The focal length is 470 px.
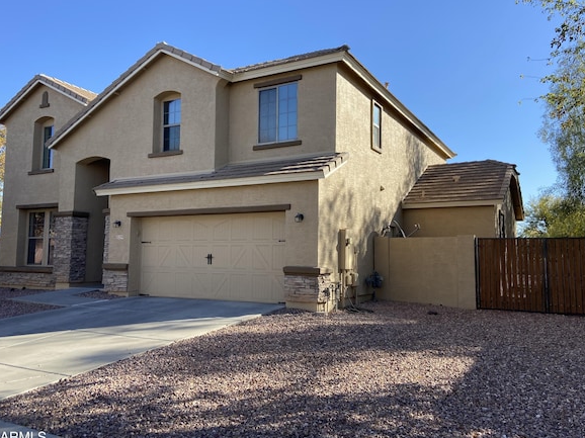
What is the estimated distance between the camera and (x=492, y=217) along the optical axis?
15.8m

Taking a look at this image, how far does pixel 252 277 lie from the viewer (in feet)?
41.7

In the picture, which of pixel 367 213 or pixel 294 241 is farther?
pixel 367 213

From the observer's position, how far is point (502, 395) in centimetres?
556

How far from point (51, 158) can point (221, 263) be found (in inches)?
414

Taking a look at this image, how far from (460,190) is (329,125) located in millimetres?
6681

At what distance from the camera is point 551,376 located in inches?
249

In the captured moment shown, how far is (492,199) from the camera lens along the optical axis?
15.6 meters

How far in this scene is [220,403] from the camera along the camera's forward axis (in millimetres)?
5384

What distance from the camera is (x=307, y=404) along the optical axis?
5263 mm

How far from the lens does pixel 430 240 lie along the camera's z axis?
13726 millimetres

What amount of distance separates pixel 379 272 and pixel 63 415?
10.7 meters

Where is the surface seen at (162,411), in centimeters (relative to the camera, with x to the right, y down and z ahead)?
(-144, 212, 523)

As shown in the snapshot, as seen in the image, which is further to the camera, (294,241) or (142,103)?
(142,103)

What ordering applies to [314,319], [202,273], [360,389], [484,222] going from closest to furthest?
[360,389]
[314,319]
[202,273]
[484,222]

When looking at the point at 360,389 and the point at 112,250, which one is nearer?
the point at 360,389

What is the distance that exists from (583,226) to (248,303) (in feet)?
56.1

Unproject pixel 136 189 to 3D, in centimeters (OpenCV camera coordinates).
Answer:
(-468, -88, 1415)

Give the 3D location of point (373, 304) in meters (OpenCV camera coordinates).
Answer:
(2.30, 2.43, 13.45)

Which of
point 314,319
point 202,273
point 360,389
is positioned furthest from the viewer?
point 202,273

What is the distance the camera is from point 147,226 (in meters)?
14.6

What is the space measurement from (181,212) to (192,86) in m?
3.91

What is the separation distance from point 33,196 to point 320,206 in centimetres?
1317
